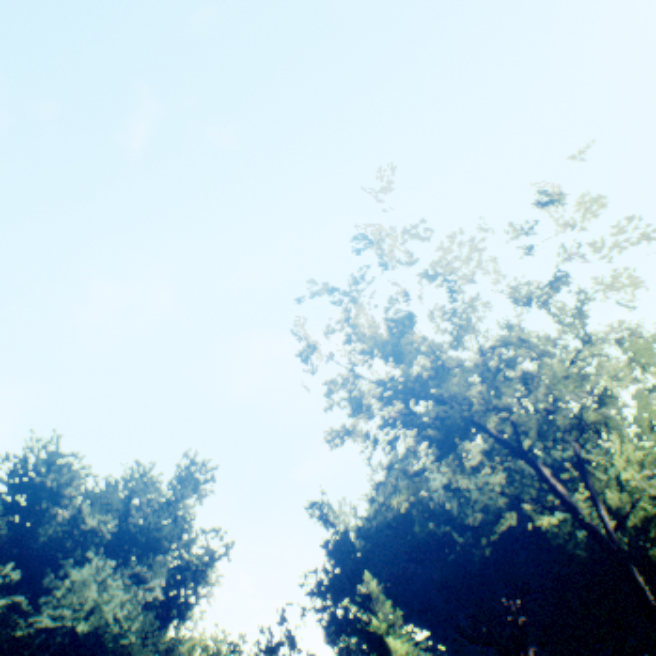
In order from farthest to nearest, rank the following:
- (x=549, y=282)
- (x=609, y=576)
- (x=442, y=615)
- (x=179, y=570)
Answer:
(x=442, y=615) → (x=609, y=576) → (x=179, y=570) → (x=549, y=282)

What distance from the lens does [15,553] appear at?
43.2 m

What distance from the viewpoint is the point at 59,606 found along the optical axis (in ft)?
139

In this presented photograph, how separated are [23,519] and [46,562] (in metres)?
4.52

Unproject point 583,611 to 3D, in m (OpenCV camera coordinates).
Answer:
(26.11, 29.37, 69.35)

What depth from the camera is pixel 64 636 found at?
3867 centimetres

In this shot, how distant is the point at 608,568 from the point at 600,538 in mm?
45458

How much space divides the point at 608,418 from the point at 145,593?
101ft

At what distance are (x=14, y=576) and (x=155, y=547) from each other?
1031 cm

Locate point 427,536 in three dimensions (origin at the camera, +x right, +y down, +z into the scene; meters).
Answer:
(10.34, 22.57, 69.78)

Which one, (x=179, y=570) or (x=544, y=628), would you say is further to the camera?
(x=544, y=628)

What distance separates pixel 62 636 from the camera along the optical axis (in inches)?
1527

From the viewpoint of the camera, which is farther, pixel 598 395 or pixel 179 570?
pixel 179 570

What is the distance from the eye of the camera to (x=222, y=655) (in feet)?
221

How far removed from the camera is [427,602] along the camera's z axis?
75876mm

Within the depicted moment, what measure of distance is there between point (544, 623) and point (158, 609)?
147 ft

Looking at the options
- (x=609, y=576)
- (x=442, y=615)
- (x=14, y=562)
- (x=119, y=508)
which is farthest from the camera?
(x=442, y=615)

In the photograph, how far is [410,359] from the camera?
25.8 m

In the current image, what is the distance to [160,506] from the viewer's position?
47531 millimetres

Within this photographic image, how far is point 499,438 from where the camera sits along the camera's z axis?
2646 cm

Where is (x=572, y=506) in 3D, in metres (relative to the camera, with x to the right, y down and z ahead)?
(9.23, 6.81, 25.12)

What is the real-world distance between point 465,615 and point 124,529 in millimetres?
48818

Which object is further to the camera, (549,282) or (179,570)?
(179,570)
